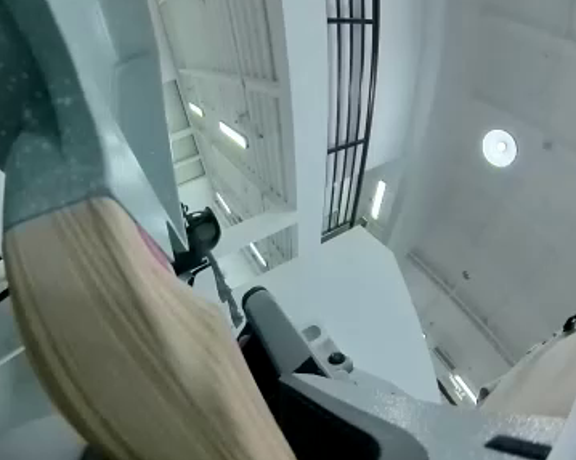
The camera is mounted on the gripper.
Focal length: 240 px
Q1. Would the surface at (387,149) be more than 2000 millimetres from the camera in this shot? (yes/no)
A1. yes

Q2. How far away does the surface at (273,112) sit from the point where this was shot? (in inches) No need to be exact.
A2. Roughly 120 inches from the viewpoint.

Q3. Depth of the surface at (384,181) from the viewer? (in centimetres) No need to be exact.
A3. Roughly 449 centimetres from the viewpoint.

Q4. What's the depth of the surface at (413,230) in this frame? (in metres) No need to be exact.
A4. Approximately 5.05 metres.

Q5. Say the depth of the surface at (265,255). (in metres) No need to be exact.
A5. About 4.36 metres from the camera.

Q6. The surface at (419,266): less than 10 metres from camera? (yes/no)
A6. yes

